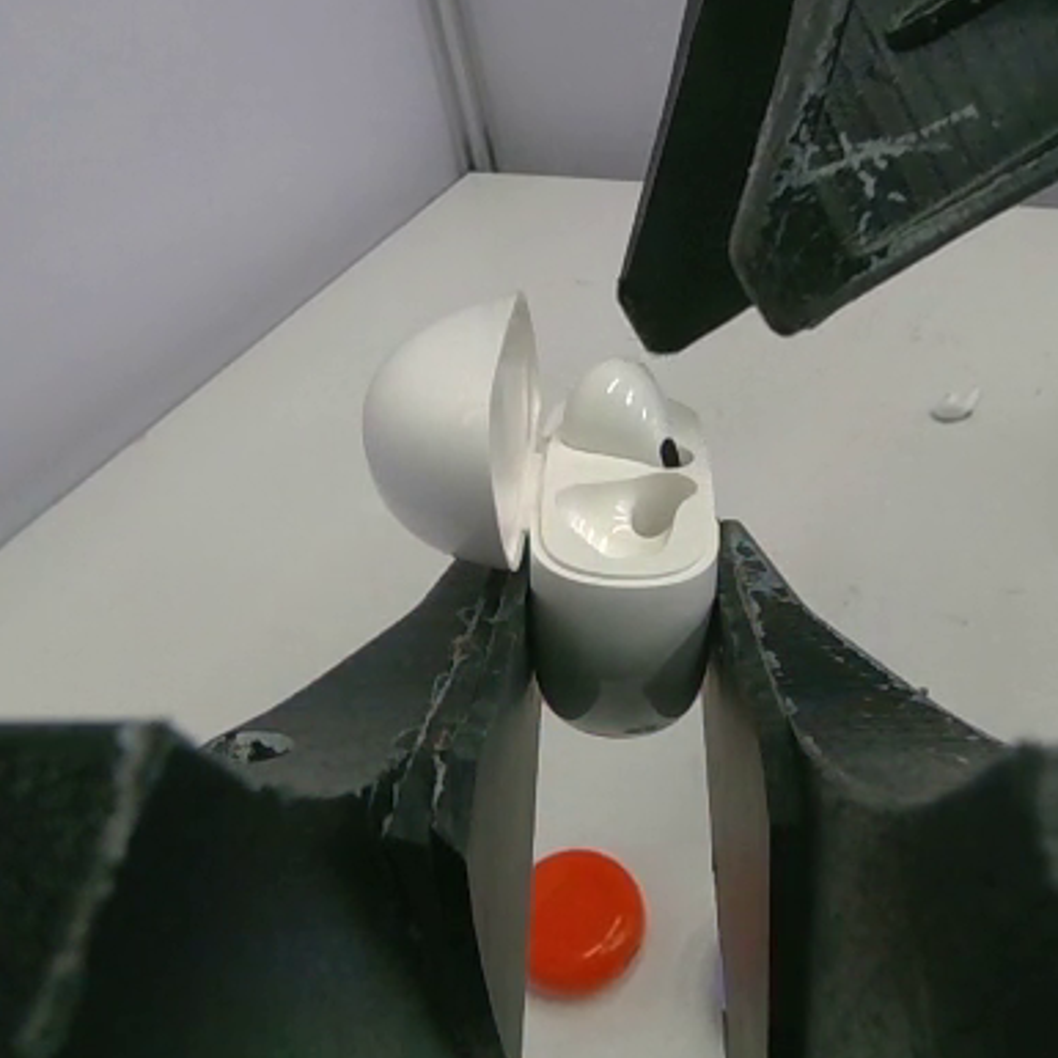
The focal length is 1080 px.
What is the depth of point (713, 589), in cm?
11.5
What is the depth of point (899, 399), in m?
0.602
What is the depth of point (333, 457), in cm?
63.5
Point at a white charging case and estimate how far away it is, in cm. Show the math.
Location: (614, 537)
Opposite edges: (431, 325), (705, 662)
Size in pixels = √((705 - 431)² + (662 - 325)²) = 434 px
Physical size ≈ 4.8 cm
Depth = focal length × physical size / size in pixels = 1080 × 4.8 / 434 = 11.9 cm
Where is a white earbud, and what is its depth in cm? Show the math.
Location: (614, 413)
Opposite edges: (570, 396), (669, 420)
Size in pixels = √((669 - 570)² + (420 - 396)²) = 102 px
Physical size ≈ 1.3 cm
Depth = focal length × physical size / size in pixels = 1080 × 1.3 / 102 = 13.8 cm
